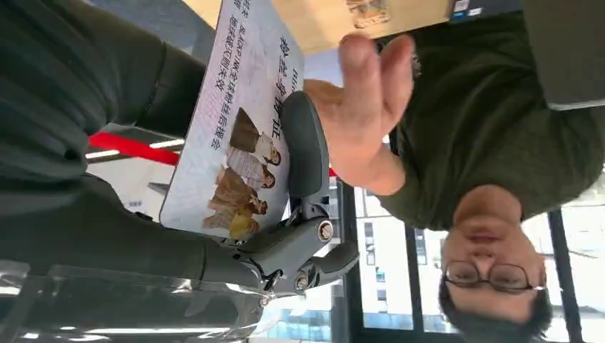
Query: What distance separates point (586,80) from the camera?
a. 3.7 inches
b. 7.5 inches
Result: b.
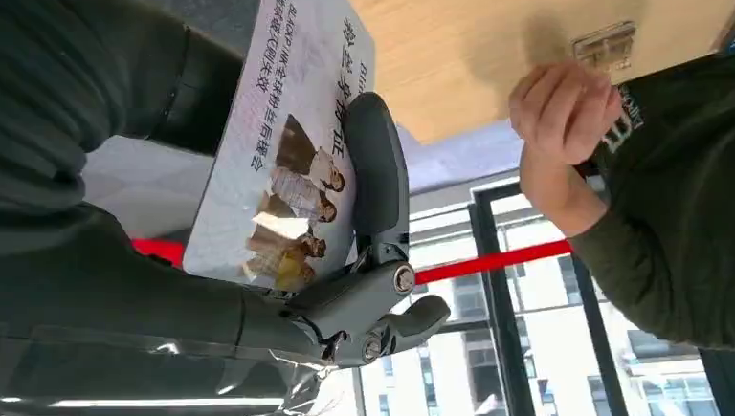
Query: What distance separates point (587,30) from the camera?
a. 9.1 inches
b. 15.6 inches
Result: b.
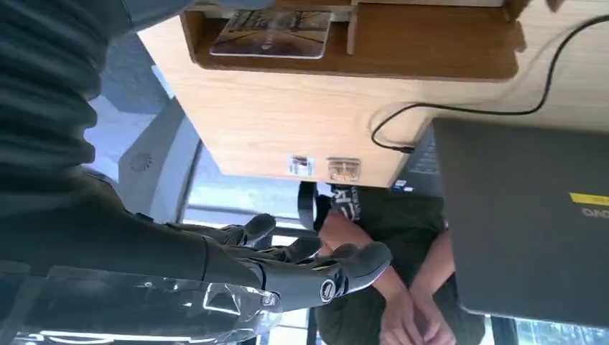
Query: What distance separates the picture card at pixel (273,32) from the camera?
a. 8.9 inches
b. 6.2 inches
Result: b.
